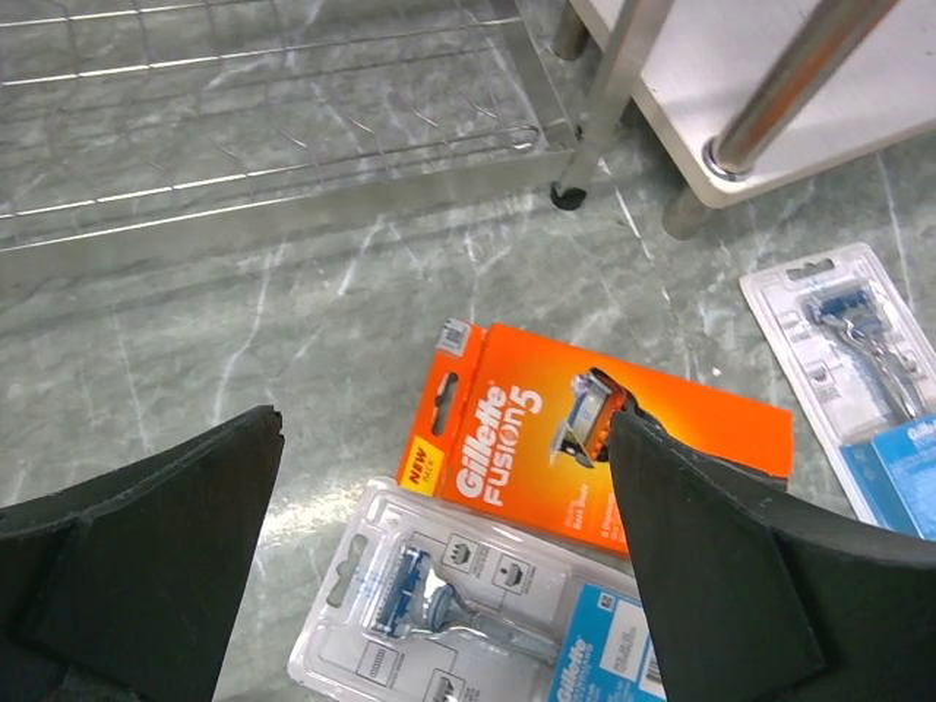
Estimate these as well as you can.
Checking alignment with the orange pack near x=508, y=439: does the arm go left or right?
Right, that's it.
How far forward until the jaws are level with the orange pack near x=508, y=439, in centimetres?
Something like 7.3 centimetres.
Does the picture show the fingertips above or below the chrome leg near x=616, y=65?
In the picture, the fingertips are below the chrome leg near x=616, y=65.
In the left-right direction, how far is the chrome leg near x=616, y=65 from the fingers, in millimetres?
That's 75 millimetres right.
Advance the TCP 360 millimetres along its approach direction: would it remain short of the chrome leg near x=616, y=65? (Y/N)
N
